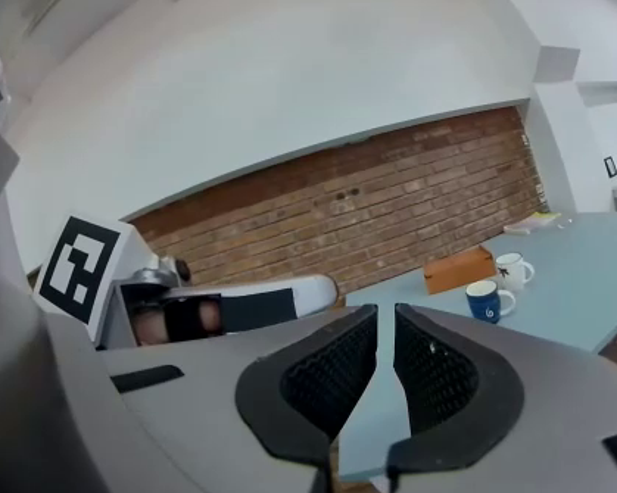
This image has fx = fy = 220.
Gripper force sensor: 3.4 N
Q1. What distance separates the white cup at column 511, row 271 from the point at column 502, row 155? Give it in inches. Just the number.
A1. 31.2

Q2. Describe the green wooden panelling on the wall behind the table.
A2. The wall behind the table has no green wooden panelling; it is reddish-brown brick with white above.

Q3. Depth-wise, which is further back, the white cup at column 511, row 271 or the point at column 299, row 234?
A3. point at column 299, row 234

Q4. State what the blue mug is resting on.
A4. On the pale blue-grey table

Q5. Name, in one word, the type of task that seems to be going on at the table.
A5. Manipulation

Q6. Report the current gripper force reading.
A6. 3.4 N

